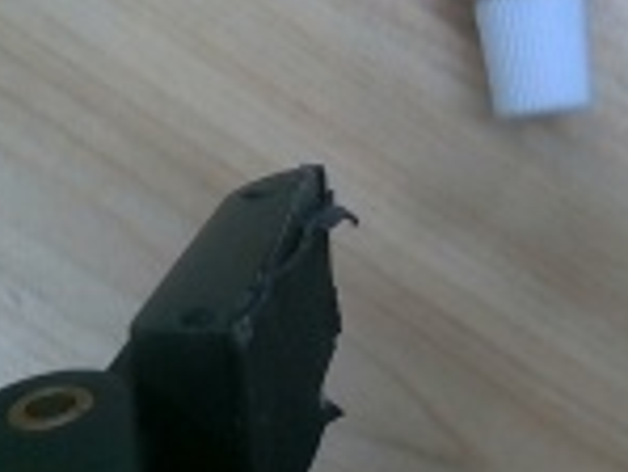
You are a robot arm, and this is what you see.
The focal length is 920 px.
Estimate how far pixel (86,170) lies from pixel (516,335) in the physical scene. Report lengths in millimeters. Around 66 millimeters.
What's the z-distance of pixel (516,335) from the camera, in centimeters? Around 13.5 centimeters.
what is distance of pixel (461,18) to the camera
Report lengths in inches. Around 5.1 inches.
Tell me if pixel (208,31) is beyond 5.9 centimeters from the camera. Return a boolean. True
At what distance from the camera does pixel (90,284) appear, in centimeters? Around 14.0 centimeters.
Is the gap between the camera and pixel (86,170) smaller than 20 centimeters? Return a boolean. True
